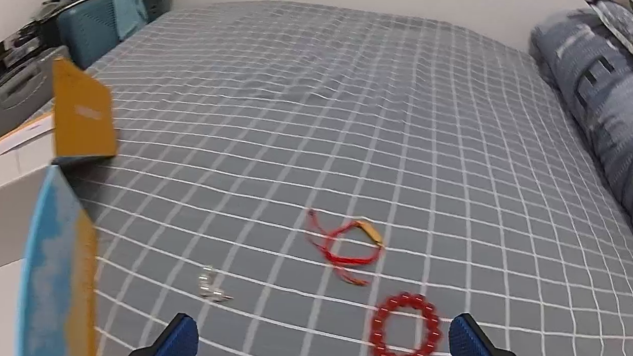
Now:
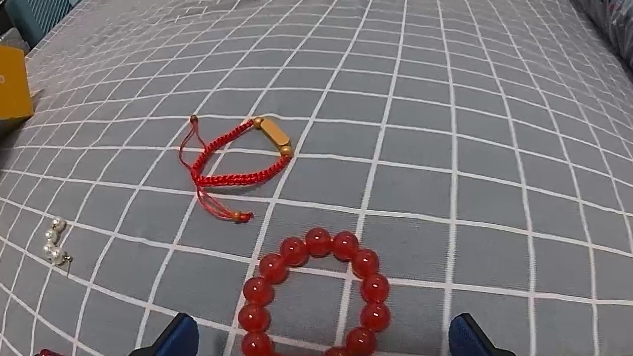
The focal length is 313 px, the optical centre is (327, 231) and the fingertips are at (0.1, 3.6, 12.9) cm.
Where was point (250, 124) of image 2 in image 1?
[354, 224]
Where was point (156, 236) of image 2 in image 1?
[305, 289]
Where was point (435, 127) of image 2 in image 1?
[458, 234]
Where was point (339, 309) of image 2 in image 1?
[415, 332]
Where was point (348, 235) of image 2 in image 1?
[420, 295]
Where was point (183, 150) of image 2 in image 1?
[309, 233]
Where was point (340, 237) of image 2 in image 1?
[416, 296]
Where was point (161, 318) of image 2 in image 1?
[322, 338]
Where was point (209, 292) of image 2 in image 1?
[351, 324]
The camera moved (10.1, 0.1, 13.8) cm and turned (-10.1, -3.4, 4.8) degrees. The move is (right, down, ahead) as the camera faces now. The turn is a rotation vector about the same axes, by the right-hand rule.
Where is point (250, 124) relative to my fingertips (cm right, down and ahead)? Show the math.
Match in image 1: (354, 224)
Lens distortion: small
Corrected for the turn = (354, 224) rotated by (10.1, 3.4, -4.8) degrees = (371, 165)
Parallax in x = 371 - 250 = 121 px
Pixels from centre = 371 - 327 = 44 px
Depth = (focal length * move right - pixels from centre * move ahead) / parallax = (313 * 10.1 - 44 * 13.8) / 121 = (3161.3 - 607.2) / 121 = 2554.1 / 121 = 21.1 cm
Right of the camera ≈ -5.6 cm
Down from the camera ≈ -7.8 cm
Offset = (right, down, depth) - fingertips = (-5.6, -7.8, 21.1) - (0.1, 3.6, 12.9) = (-5.7, -11.4, 8.2) cm
Would closing now pinch that exact spot? no
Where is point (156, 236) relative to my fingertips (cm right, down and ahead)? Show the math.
Match in image 1: (305, 289)
Lens distortion: too large to triangulate
Depth ≈ 16.5 cm
Right of the camera ≈ -10.2 cm
Down from the camera ≈ 0.3 cm
Offset = (right, down, depth) - fingertips = (-10.2, 0.3, 16.5) - (0.1, 3.6, 12.9) = (-10.3, -3.3, 3.6) cm
Would closing now pinch that exact spot? no
